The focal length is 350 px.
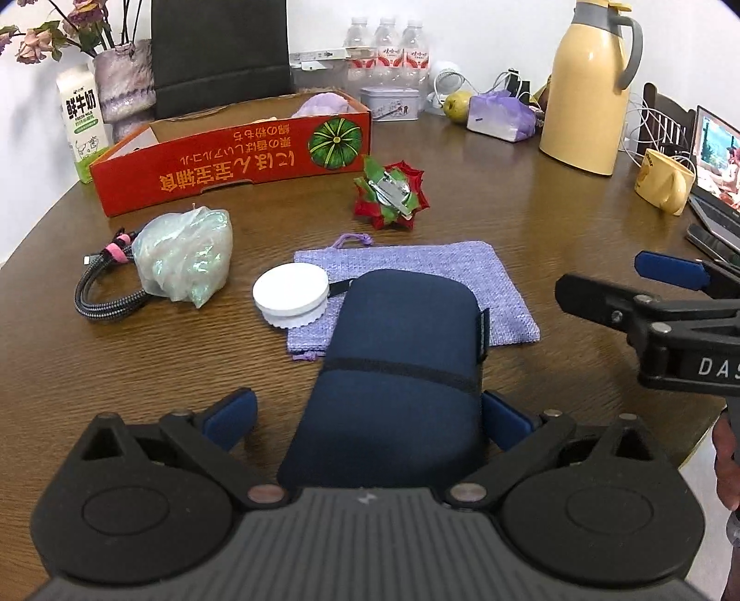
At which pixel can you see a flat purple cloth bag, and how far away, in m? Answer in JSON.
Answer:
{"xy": [444, 264], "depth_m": 0.230}

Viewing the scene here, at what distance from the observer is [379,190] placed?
0.262 meters

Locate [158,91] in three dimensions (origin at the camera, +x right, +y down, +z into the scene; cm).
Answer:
(-38.0, -39.3, 44.8)

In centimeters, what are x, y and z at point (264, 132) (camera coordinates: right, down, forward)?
(-10.7, -18.1, 31.2)

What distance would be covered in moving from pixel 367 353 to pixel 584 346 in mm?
139

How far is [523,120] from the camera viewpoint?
0.512 metres

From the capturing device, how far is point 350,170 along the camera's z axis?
369 millimetres

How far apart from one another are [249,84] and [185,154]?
313mm

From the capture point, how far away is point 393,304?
171 millimetres

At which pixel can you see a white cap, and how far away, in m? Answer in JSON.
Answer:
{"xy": [290, 296], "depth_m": 0.178}

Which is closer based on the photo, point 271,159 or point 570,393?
point 570,393

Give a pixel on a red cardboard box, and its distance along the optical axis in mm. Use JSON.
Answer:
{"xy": [231, 162], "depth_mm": 325}

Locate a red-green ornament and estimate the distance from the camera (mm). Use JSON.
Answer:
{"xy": [391, 194], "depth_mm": 261}

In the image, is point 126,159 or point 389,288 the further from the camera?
point 126,159

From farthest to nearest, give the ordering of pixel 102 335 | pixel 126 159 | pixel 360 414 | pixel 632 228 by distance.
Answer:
pixel 632 228
pixel 126 159
pixel 102 335
pixel 360 414

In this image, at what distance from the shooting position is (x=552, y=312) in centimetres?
20.5

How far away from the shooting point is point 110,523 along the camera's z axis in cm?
3.9

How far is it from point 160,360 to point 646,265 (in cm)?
31.6

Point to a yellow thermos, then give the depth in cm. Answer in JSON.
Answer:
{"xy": [588, 88], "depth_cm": 36.3}

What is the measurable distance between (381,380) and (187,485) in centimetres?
9.1

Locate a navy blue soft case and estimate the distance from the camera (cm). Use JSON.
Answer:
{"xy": [398, 370], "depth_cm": 14.1}

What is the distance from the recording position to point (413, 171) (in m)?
0.265

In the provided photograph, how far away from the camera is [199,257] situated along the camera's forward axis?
0.593 feet
